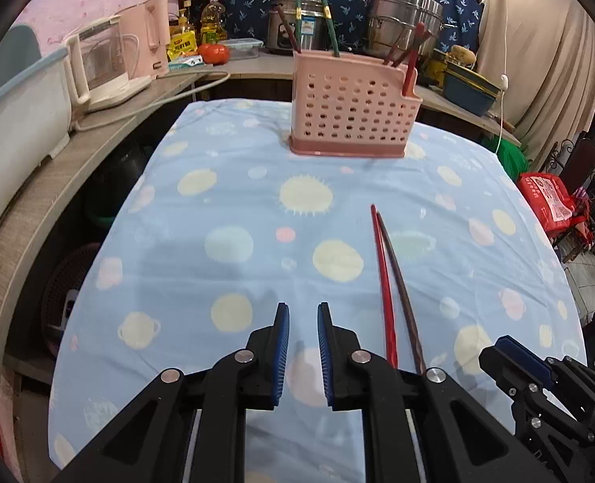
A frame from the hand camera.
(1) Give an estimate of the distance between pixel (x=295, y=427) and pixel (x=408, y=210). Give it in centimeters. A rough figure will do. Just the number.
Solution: 26
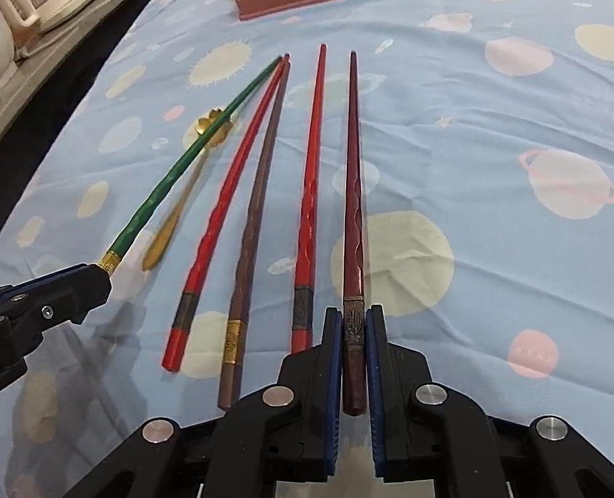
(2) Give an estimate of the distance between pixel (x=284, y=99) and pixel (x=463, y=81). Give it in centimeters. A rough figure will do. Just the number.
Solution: 12
